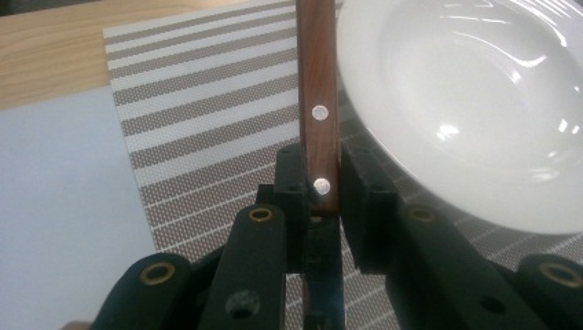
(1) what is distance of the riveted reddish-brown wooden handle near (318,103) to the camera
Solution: 0.101 m
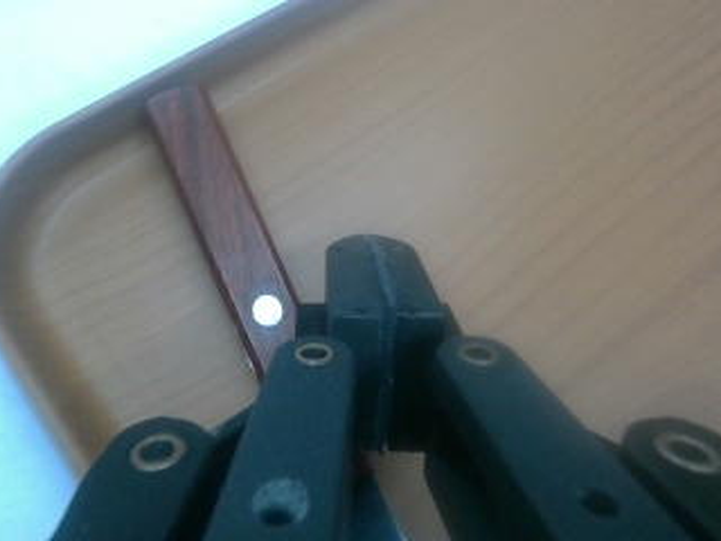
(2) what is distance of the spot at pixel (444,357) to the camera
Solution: 0.075 m
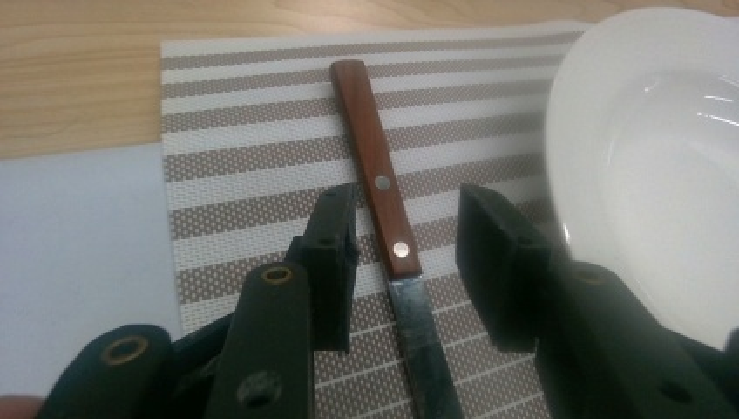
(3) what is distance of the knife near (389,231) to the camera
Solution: 0.141 m
